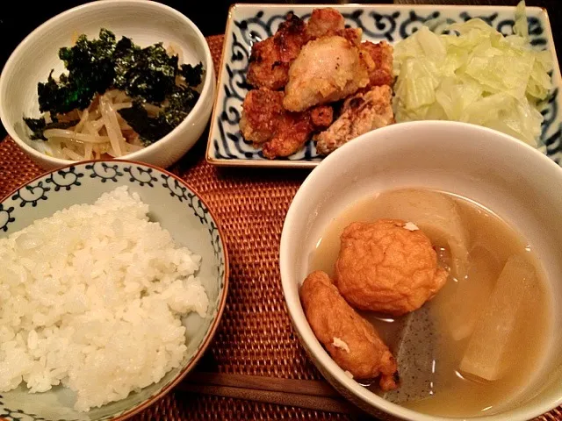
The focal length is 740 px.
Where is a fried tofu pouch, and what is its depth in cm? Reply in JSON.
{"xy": [346, 332], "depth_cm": 32.8}
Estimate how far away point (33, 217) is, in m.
0.427
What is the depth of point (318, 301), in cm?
33.4
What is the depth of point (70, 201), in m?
0.436
